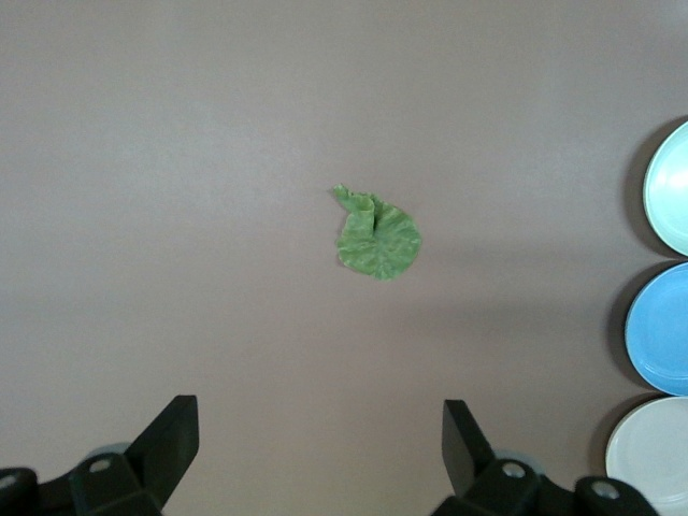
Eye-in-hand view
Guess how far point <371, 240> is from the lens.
0.588 metres
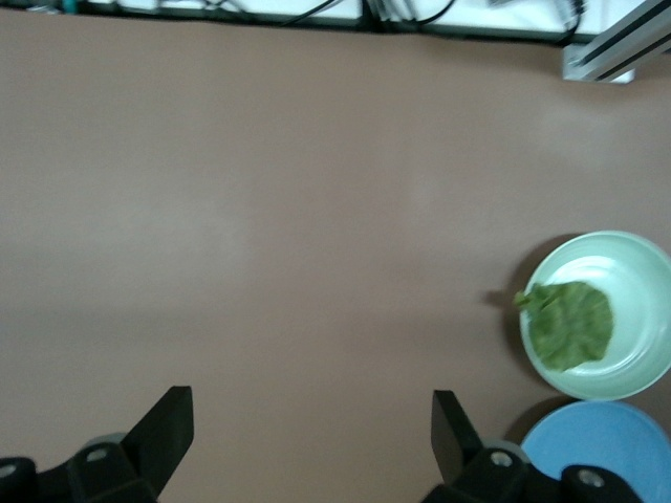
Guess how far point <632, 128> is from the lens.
0.486 metres
